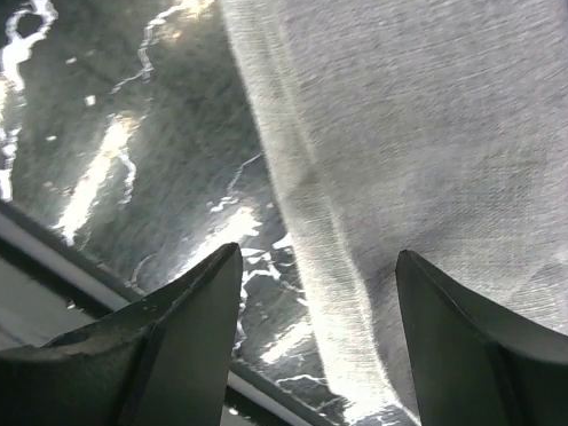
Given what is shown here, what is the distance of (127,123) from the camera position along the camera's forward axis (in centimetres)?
17.6

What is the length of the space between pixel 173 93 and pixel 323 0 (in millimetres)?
76

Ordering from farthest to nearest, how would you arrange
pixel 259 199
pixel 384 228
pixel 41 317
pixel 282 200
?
pixel 41 317
pixel 259 199
pixel 282 200
pixel 384 228

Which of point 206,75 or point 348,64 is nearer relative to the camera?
point 348,64

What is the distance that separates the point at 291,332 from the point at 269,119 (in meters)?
0.12

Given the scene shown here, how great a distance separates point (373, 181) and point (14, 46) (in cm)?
14.2

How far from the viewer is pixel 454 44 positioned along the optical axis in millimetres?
104

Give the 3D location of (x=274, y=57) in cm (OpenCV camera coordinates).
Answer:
(-0.3, -4.2, 11.9)

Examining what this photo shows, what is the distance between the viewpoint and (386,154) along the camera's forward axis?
0.409ft

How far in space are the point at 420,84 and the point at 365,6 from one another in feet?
0.08

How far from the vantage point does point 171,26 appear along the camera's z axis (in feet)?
0.49

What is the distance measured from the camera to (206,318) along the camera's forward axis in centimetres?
11.1

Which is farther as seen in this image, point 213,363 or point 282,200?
point 282,200

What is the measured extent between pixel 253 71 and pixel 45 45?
0.292 feet

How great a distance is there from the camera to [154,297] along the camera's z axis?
10.4cm

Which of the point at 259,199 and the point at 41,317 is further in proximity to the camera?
the point at 41,317

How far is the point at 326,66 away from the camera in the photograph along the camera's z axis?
11.4 cm

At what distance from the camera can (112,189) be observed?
0.20 m

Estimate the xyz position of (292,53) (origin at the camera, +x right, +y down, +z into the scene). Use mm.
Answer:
(2, -41, 115)

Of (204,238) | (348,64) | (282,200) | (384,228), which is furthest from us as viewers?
(204,238)

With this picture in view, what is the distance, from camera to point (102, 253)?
0.23 m

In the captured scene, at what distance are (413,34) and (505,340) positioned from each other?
2.83 inches

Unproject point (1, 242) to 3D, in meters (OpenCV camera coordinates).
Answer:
(-0.146, 0.015, 0.244)
